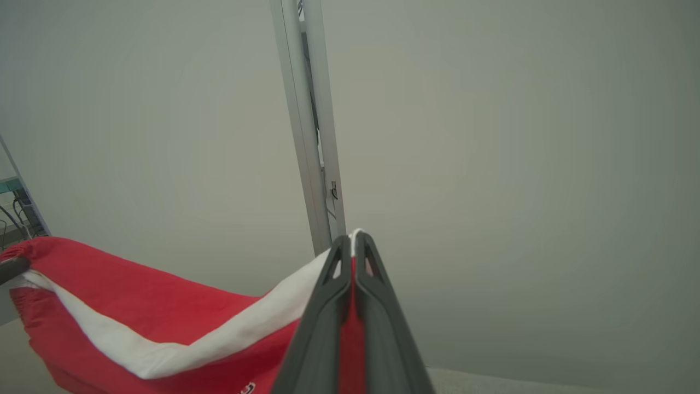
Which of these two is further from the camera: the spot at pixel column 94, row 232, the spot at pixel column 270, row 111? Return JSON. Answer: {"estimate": "spot at pixel column 94, row 232"}
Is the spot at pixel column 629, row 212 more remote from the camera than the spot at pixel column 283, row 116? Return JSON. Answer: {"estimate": false}
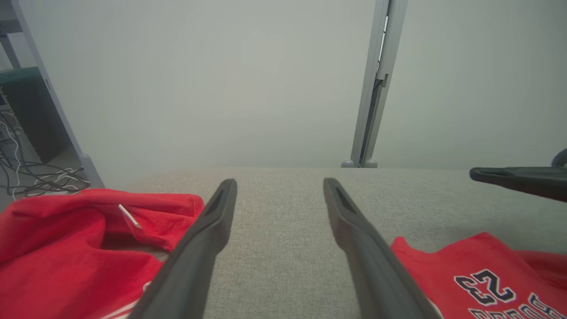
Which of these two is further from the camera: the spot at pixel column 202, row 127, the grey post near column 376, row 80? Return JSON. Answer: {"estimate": "spot at pixel column 202, row 127"}
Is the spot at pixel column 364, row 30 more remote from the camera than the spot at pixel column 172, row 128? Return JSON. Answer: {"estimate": false}
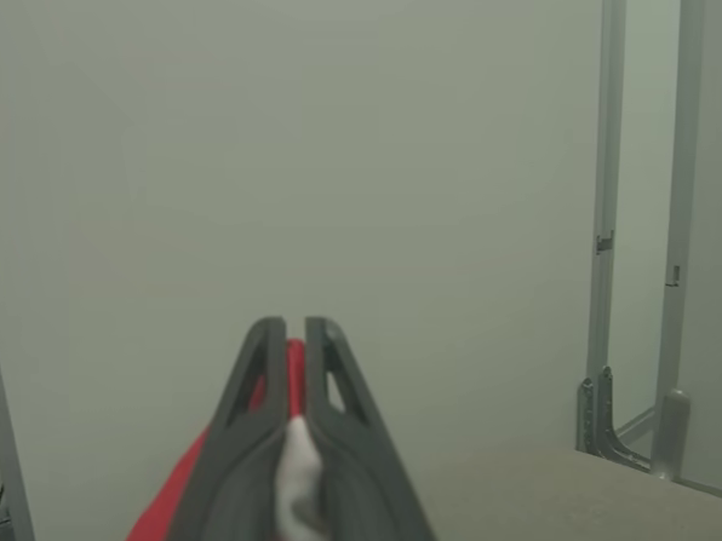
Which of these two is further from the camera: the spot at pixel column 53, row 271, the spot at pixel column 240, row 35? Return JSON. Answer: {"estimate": "spot at pixel column 240, row 35"}
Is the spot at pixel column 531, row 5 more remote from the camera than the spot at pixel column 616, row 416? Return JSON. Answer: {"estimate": false}
